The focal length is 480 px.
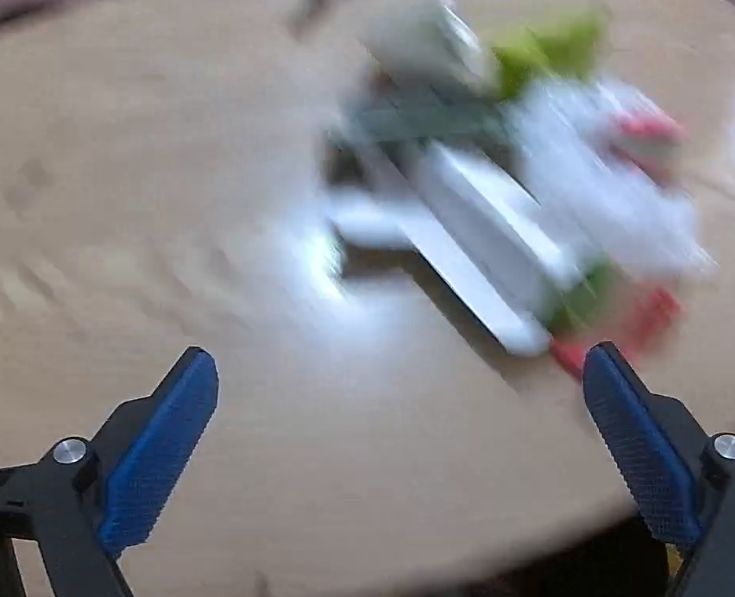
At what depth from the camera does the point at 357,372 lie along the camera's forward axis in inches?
8.25

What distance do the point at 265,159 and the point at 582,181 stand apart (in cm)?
17.7

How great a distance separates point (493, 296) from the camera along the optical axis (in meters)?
0.209

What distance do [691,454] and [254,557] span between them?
0.160 meters

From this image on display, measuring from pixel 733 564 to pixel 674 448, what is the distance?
3.0 cm

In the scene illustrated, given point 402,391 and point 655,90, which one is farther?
point 655,90

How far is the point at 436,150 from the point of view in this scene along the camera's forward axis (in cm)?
22.6

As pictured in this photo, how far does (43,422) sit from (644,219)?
303 mm

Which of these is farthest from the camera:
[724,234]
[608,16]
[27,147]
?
[608,16]

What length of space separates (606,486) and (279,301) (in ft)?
0.563

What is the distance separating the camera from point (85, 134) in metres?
0.281

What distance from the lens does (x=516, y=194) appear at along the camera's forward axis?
20.7 cm

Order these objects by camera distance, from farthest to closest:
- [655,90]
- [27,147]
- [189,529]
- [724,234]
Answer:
[655,90] → [27,147] → [724,234] → [189,529]

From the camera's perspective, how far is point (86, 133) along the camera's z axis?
28.2 centimetres

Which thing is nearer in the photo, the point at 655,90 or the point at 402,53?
the point at 402,53

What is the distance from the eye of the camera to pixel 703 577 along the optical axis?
1.75 inches

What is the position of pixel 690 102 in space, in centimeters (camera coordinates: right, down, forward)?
(27.9, -15.8, 32.2)

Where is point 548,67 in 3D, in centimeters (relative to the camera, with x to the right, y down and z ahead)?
(9.6, -11.9, 22.0)

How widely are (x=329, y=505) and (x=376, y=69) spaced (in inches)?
11.20

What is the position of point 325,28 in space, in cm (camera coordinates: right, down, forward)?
(-3.7, -21.7, 34.8)

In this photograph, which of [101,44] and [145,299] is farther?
[101,44]

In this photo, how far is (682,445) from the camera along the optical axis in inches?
2.84

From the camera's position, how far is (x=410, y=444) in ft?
0.636
